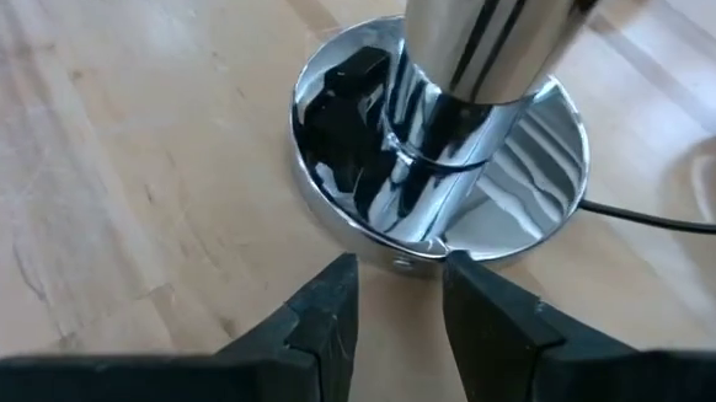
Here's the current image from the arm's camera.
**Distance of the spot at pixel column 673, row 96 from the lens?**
16.3 cm

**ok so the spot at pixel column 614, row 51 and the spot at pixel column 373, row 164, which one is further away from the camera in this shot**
the spot at pixel column 614, row 51

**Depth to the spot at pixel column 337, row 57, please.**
13.3 cm

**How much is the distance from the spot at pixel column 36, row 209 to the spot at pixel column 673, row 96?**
23.1 cm

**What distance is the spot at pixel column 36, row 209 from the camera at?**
11.6 cm

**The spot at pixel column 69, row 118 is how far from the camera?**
13.2 cm

